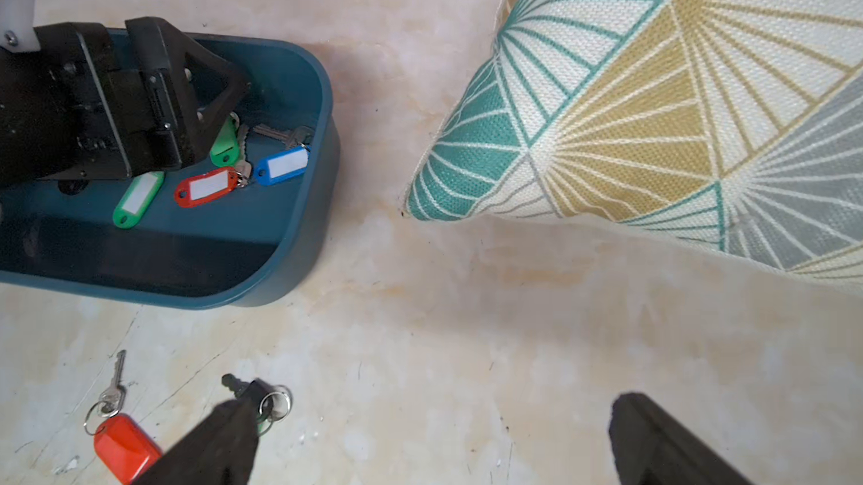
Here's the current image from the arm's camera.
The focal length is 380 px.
1. If a robot asked for the item further left, in the camera's view, chose wrongly, which did it take, the green-tagged key located at (x=126, y=211) or the blue tag located at (x=286, y=163)?
the blue tag
2. With a horizontal ruler's zero at the left edge of the photo, which has the smaller reading, the green-tagged key located at (x=126, y=211) or the blue tag located at (x=286, y=163)?
the green-tagged key
3. Suppose a sheet of paper hides the photo's left half. Would most of the red tag located at (x=199, y=189) be hidden?
yes
